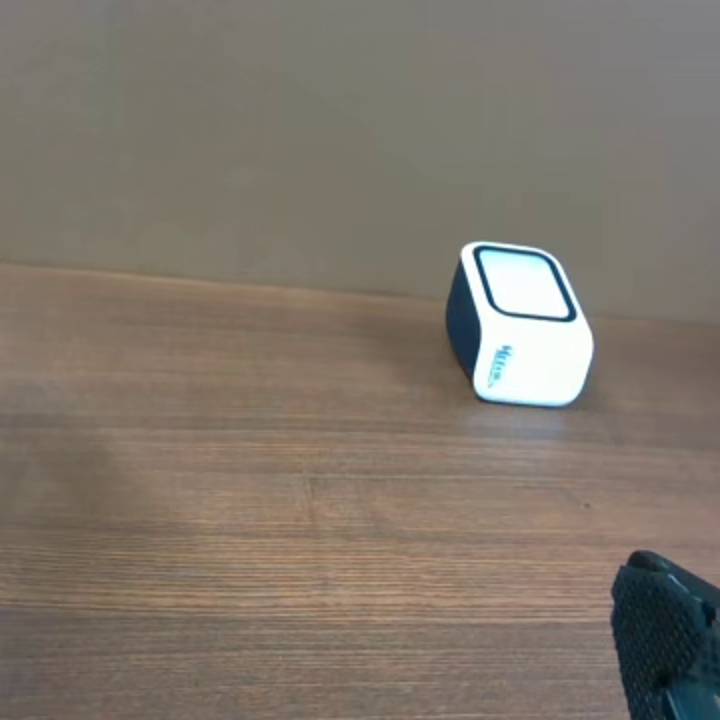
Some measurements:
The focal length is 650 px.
Lining my fingers up with the white-rimmed scanner near [519, 333] takes a sideways move of 17.3cm right.
Along the gripper's pointing direction, the white-rimmed scanner near [519, 333] lies ahead of the fingertips by 36.9cm.
